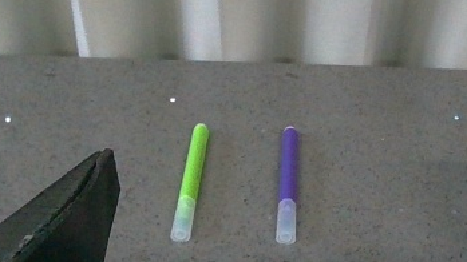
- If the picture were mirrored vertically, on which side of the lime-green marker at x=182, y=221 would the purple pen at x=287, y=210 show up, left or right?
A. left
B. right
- B. right
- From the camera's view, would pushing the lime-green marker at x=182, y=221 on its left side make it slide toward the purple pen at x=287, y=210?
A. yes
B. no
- A. yes
